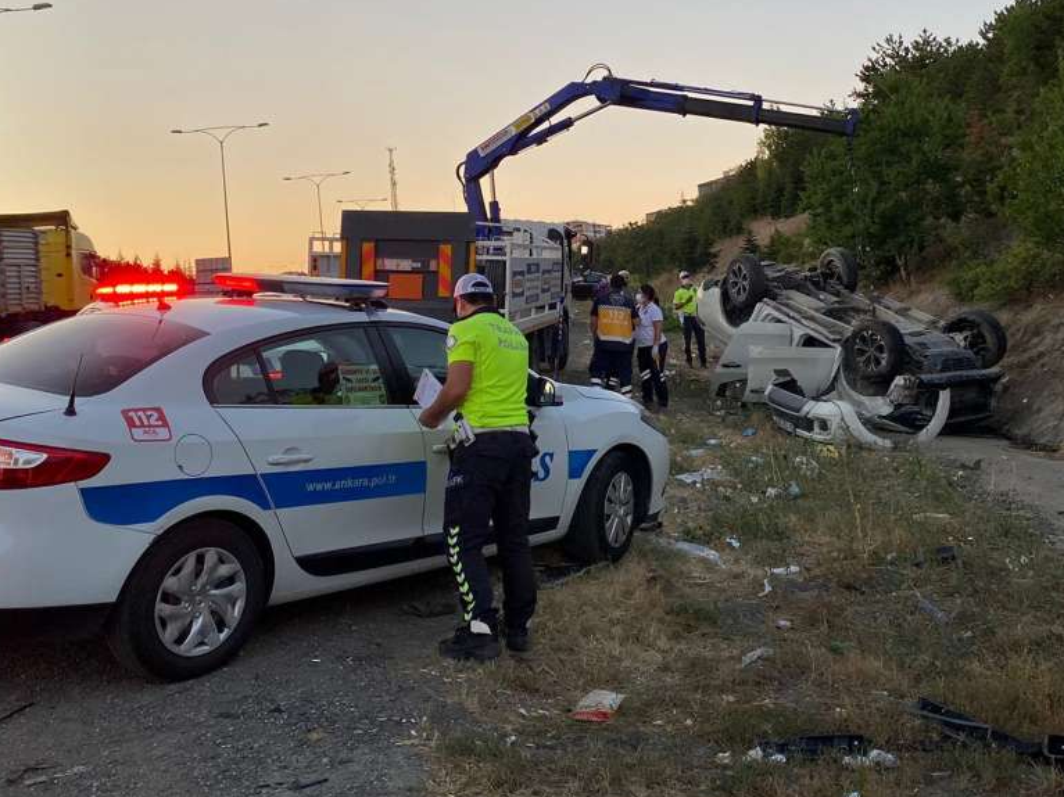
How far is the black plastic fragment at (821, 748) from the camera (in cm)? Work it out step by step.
Opposite edges: (757, 749), (871, 743)
True size ≈ 40.4 cm
Size in the image = sqrt((871 - 757)^2 + (749 - 743)^2) = 114 px
Focal length ≈ 1180 px
Depth = focal length * true size / size in the image = 1180 * 40.4 / 114 = 418.2 cm
